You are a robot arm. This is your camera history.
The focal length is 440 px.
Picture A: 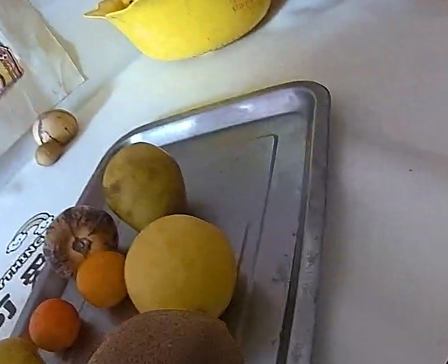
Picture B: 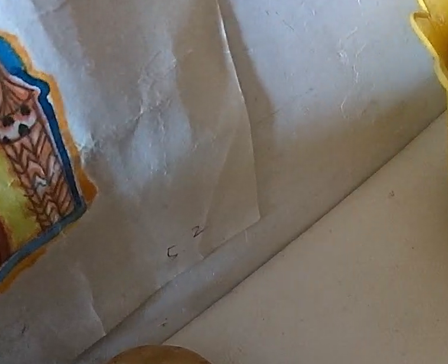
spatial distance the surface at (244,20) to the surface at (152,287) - 3.7 inches
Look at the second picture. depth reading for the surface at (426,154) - 9.0 inches
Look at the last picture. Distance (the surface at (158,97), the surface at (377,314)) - 4.8 inches
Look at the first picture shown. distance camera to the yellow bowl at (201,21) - 16.6 inches
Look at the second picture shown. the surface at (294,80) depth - 6.0 inches
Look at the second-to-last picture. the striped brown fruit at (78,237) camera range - 10.4 inches
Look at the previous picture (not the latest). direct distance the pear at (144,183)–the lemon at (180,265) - 3.3 inches
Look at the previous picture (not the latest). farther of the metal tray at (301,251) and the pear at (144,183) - The pear
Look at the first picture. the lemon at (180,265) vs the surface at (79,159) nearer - The lemon at (180,265)
